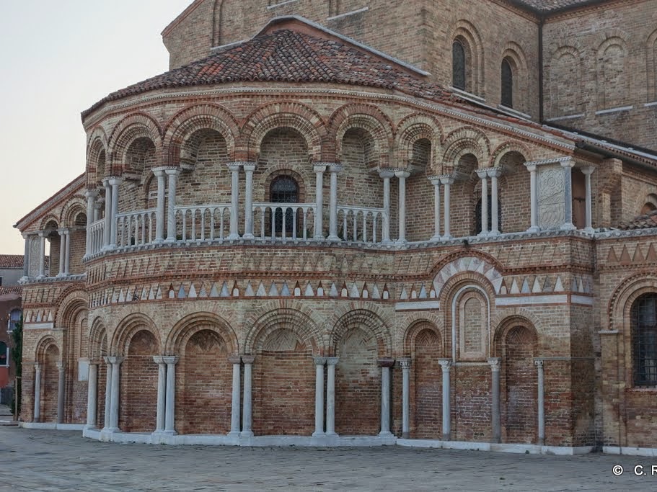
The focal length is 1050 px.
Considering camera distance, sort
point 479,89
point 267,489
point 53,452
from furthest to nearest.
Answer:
point 479,89
point 53,452
point 267,489

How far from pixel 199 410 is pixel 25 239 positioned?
1144 cm

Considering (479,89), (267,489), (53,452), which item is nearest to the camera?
(267,489)

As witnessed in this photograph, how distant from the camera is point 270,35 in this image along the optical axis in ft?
80.4

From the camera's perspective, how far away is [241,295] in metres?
20.8

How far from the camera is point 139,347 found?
22.1m

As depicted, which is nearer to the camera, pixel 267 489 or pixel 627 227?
pixel 267 489

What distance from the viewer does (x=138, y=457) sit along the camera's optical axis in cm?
1808

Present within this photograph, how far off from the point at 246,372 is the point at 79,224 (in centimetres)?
1017

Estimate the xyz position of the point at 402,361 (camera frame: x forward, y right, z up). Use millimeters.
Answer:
(21383, 1500, -2354)

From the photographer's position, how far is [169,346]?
21.1m

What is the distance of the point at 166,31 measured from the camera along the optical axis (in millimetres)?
30835

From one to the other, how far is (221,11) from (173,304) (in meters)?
11.3

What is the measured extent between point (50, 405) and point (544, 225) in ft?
48.4

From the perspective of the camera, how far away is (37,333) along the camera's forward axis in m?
28.5

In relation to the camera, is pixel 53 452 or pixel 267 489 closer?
pixel 267 489

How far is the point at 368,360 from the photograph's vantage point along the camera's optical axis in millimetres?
21536

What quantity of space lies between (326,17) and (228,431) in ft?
38.0

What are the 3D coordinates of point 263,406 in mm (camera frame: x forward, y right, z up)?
(20744, -1285, -3184)

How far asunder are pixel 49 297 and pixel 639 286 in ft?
52.4

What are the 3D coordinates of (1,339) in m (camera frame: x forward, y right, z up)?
(52.45, -16.38, -4.70)

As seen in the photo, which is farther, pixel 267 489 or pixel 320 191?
pixel 320 191

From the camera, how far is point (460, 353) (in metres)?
20.9
